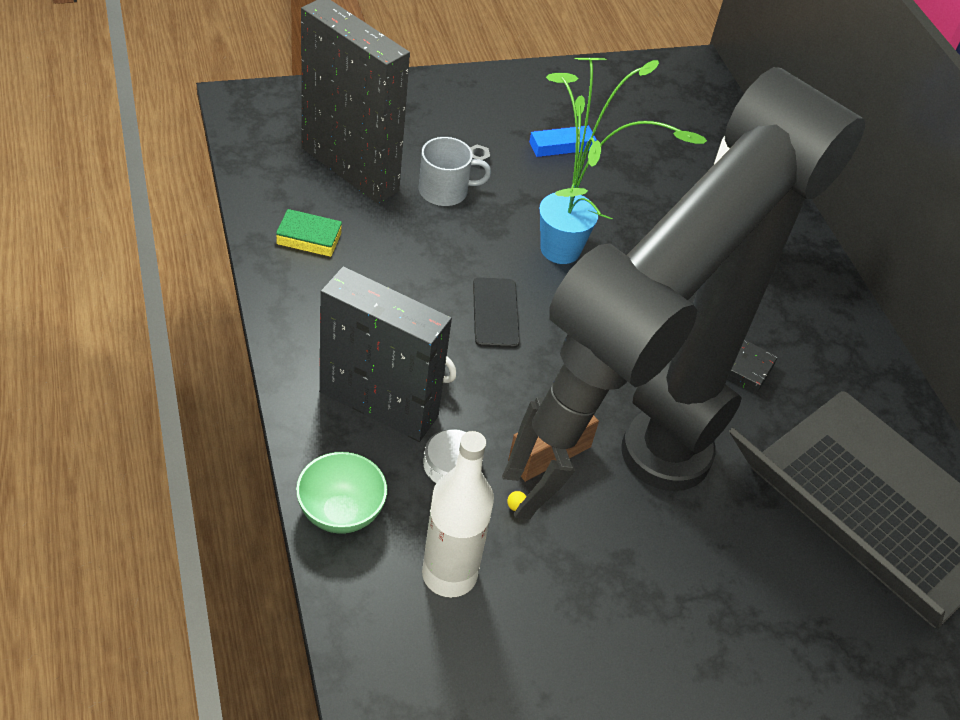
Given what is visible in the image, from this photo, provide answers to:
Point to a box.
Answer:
[751, 367]

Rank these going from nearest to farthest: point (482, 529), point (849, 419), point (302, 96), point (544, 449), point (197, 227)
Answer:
point (482, 529) → point (544, 449) → point (849, 419) → point (302, 96) → point (197, 227)

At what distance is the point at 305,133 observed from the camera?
2.119 metres

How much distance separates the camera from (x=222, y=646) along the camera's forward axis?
2.466 meters

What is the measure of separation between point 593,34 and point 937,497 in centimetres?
261.1

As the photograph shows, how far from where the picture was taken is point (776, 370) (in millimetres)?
1932

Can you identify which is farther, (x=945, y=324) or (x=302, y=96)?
(x=302, y=96)

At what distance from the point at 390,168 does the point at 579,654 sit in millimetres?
903

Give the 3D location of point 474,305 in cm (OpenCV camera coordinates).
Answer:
(-0.9, -8.9, 194.2)

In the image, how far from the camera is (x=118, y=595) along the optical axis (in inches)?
98.97

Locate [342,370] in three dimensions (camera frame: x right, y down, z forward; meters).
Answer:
(-0.199, 0.015, 1.734)

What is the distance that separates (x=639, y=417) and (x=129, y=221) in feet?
6.278

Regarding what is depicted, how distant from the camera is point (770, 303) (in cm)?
203.0

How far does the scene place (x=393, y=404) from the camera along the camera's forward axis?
1.728 meters

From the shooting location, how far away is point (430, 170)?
2.048 meters

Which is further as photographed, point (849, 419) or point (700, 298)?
point (849, 419)

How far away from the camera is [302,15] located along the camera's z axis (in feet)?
6.366

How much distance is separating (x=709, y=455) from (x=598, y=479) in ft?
0.551

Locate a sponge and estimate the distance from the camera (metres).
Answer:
[309,232], 1.980 metres
